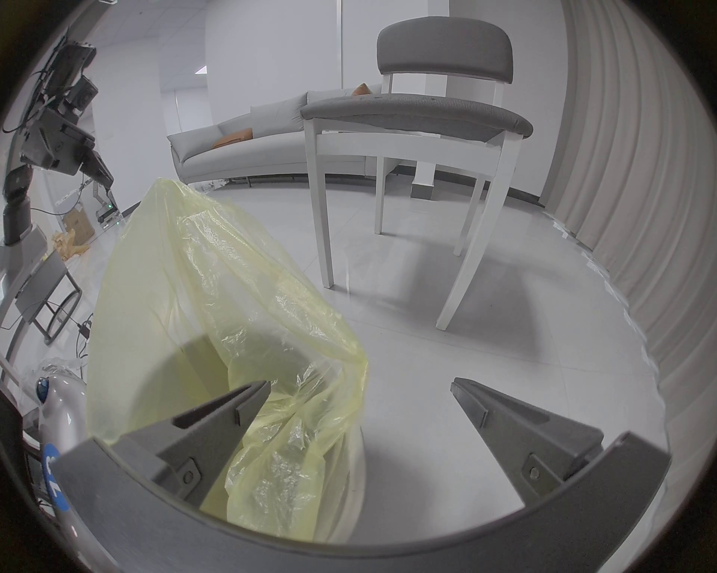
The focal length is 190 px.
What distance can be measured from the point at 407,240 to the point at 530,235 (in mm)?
816

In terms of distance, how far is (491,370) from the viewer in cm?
35.6

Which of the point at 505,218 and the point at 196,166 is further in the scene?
the point at 196,166

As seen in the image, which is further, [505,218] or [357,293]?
[505,218]

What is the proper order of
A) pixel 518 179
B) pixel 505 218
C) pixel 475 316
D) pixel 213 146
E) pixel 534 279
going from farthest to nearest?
pixel 213 146, pixel 518 179, pixel 505 218, pixel 534 279, pixel 475 316

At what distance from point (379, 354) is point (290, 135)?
151.6 cm

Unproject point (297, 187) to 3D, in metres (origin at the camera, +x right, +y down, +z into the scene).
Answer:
(-0.479, -0.780, 1.384)

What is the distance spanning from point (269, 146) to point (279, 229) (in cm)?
86.9

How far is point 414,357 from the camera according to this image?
1.295ft

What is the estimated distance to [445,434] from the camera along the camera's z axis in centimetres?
27.5

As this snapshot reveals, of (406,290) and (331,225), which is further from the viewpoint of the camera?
(331,225)

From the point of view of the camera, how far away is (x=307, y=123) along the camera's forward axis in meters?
0.28

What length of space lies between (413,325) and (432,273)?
0.23m

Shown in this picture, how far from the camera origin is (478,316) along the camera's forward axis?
1.539ft

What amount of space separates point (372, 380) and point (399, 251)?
1.555 ft

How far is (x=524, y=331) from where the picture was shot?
42.0 cm

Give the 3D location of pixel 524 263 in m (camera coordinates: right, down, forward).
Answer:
(0.706, -0.098, 0.653)

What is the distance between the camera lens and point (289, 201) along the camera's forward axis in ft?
3.75

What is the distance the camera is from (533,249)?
742 millimetres

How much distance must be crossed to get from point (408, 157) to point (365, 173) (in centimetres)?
102.1

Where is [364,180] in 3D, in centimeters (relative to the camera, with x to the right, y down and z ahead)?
(5.5, -88.6, 149.1)

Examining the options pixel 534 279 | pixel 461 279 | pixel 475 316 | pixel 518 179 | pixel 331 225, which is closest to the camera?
pixel 461 279

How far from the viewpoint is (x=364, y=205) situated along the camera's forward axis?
3.450ft
